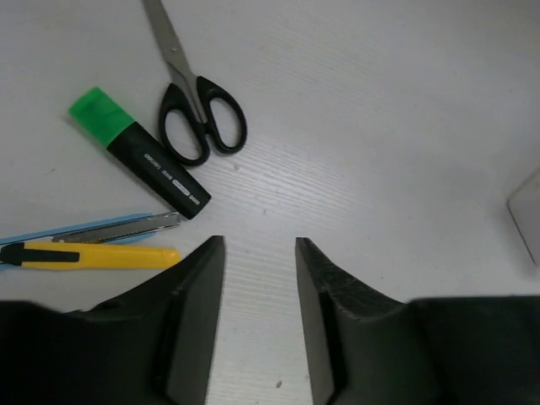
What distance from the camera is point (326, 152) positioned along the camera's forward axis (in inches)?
11.11

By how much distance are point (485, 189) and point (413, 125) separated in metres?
0.11

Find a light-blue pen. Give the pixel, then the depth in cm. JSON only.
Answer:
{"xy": [51, 233], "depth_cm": 20.6}

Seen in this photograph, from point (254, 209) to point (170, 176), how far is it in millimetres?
68

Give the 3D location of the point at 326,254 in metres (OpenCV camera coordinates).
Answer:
(0.045, 0.039, 0.277)

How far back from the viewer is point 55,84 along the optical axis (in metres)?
0.21

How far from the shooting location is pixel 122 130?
0.696 ft

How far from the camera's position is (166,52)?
0.24 metres

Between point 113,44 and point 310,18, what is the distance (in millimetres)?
162

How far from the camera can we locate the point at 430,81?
0.33 metres

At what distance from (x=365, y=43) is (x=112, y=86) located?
22.2 cm

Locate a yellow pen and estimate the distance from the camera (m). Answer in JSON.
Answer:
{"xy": [94, 256], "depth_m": 0.203}

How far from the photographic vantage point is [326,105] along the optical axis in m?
0.28

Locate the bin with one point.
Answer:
(529, 212)

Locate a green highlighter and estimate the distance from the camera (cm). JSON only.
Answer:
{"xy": [139, 152], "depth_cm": 21.5}

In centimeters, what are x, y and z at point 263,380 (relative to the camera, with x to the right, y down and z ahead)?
(-0.7, 13.3, 25.2)

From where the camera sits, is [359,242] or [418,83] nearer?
[359,242]

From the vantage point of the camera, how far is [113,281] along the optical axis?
0.22 metres

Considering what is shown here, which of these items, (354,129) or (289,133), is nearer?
(289,133)

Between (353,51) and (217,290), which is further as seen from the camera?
(353,51)

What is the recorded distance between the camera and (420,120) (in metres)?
0.32
